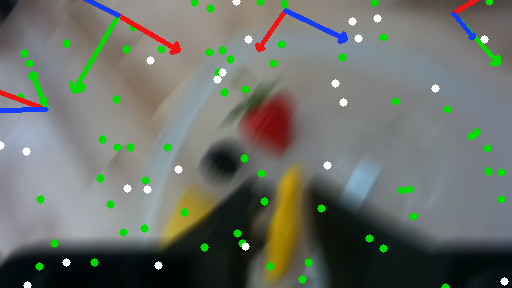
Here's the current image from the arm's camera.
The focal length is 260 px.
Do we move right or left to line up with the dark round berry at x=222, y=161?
Left
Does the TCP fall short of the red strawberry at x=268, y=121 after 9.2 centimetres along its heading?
No
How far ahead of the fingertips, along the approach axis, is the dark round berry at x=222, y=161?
4 centimetres
